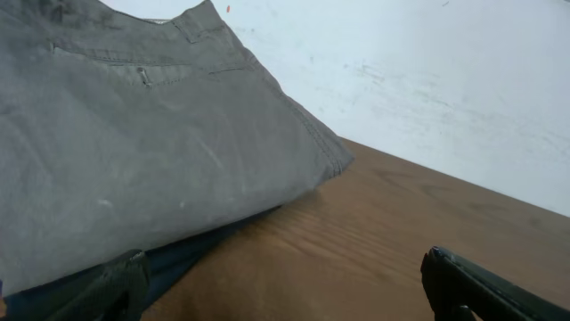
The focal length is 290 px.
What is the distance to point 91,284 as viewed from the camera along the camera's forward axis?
6.8cm

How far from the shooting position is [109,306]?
7.6 cm

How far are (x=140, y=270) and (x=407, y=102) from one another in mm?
574

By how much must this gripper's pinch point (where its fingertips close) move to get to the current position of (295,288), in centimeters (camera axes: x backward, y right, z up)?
(-18.6, 0.9, -9.0)

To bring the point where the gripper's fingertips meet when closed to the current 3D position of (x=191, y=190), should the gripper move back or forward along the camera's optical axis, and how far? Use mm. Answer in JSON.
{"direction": "forward", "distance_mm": 102}

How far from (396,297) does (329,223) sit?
4.44 inches

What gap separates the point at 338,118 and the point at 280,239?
343 mm

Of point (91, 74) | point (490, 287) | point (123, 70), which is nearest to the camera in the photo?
point (490, 287)

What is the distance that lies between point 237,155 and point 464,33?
0.494 meters

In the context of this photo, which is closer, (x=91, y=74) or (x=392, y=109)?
(x=91, y=74)

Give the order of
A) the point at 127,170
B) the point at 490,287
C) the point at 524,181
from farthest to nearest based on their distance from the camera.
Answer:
the point at 524,181 > the point at 127,170 > the point at 490,287

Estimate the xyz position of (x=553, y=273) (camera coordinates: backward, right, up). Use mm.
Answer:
(-443, 412, -173)

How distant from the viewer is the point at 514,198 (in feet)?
2.093

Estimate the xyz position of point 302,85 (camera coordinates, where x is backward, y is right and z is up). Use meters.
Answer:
(-0.576, 0.031, 0.151)

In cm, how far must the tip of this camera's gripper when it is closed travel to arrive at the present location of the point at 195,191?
12.1

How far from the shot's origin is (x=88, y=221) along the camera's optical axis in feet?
0.526

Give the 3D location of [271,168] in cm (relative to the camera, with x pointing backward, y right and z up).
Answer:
(-24.3, -1.3, -0.6)

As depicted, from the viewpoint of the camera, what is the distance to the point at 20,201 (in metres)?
0.148

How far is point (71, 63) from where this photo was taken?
193 mm

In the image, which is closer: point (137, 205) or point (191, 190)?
point (137, 205)

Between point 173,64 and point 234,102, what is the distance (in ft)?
0.215

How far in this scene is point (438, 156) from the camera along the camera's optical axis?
0.612 metres

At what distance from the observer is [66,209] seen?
0.156 meters

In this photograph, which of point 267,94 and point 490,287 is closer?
point 490,287

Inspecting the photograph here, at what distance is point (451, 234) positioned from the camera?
1.458 feet

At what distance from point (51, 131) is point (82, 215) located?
5.1cm

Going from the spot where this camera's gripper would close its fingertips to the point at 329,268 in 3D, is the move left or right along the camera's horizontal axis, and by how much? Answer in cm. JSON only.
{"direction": "right", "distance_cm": 4.7}
